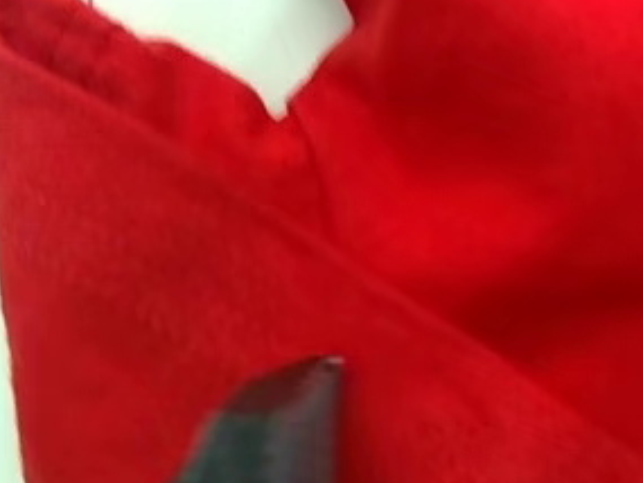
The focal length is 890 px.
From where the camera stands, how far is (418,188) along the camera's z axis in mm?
107

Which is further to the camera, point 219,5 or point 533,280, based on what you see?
point 219,5

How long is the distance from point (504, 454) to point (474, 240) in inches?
0.96

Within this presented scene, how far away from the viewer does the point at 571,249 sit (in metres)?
0.096

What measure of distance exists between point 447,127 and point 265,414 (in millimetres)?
45

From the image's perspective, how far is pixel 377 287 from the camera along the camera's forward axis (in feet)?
0.330

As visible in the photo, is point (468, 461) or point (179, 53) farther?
point (179, 53)

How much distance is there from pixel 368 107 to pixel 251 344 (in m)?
0.033

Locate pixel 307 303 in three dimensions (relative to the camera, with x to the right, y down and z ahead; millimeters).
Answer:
(-1, 7, 102)

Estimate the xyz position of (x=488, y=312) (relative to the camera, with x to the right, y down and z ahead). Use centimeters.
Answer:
(1.9, 0.8, 9.9)

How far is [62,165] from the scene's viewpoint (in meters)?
0.111

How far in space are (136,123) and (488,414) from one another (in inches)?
2.14

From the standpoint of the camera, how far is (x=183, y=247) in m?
0.106

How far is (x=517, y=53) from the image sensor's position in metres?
0.098

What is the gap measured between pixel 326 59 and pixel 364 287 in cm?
3.5

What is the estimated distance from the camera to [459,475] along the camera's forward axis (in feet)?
0.299

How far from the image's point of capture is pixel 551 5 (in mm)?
97

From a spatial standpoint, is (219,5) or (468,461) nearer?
(468,461)

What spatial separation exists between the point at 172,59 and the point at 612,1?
6.0 cm

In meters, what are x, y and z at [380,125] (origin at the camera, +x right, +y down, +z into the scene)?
(0.007, -0.014, 0.112)

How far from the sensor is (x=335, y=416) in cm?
9.3
